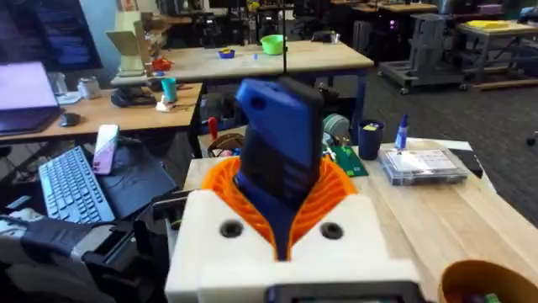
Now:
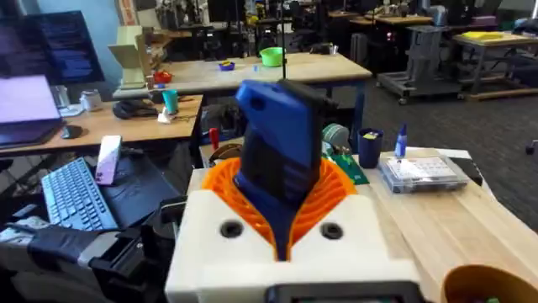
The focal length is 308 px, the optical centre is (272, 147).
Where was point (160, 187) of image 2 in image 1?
[158, 177]
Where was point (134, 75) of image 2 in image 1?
[132, 62]
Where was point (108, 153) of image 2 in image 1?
[105, 142]
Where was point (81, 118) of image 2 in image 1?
[79, 106]
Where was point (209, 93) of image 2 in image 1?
[209, 81]
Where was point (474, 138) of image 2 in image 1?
[475, 129]
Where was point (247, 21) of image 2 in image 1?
[248, 7]
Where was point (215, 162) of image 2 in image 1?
[214, 151]
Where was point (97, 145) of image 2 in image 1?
[95, 133]
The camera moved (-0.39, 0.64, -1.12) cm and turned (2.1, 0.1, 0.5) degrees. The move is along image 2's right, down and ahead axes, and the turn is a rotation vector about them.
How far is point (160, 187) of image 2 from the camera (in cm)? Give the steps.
Same point in image 1: (158, 177)
Lens distortion: small
Without the rotation = (158, 177) rotated by (-2.1, -0.1, -0.5) degrees = (157, 189)
Disparity in x = 157 - 160 = -3 px, too small to triangulate
Depth ≈ 85.8 cm
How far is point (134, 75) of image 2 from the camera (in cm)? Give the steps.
Same point in image 1: (132, 62)
Lens distortion: small
Without the rotation = (132, 62) rotated by (-2.1, -0.1, -0.5) degrees = (132, 75)
Disparity in x = 132 - 134 = -2 px, too small to triangulate
Depth ≈ 228.1 cm
